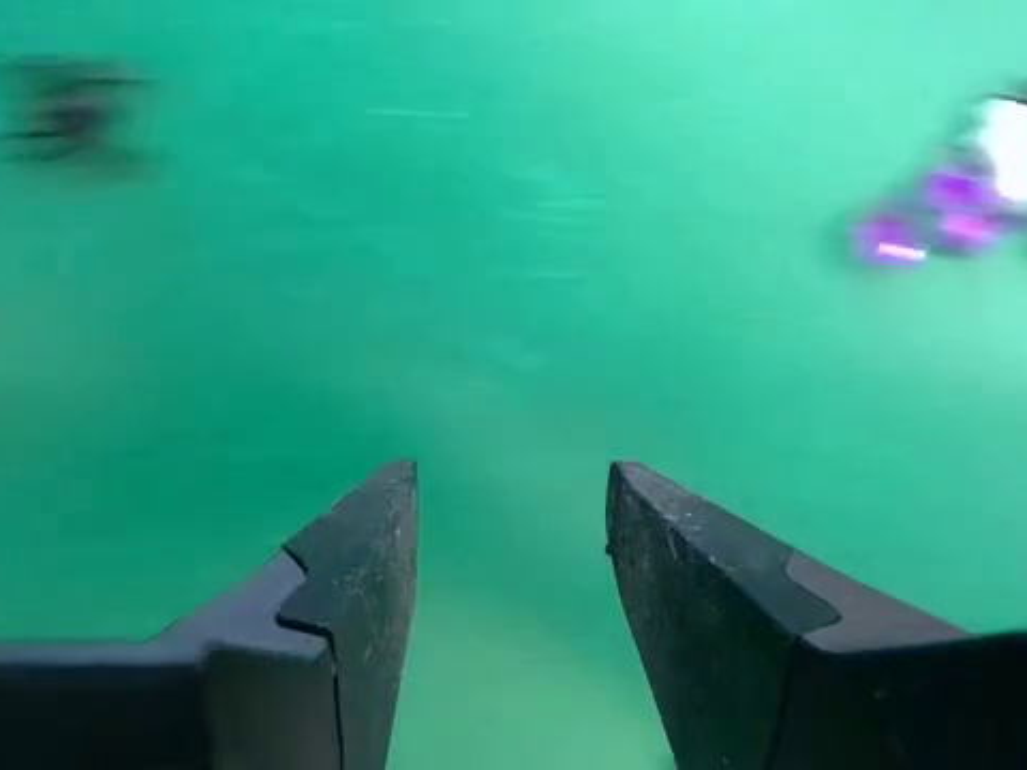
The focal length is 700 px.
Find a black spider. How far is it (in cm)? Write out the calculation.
Location: (71, 88)
Edges: (69, 60), (69, 159)
Size in pixels = 159 - 60 = 99 px
Physical size ≈ 2.3 cm
Depth = focal length × physical size / size in pixels = 700 × 2.3 / 99 = 16.3 cm
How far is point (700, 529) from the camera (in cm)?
8.0
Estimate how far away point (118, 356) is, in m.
0.162
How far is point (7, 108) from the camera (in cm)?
15.5
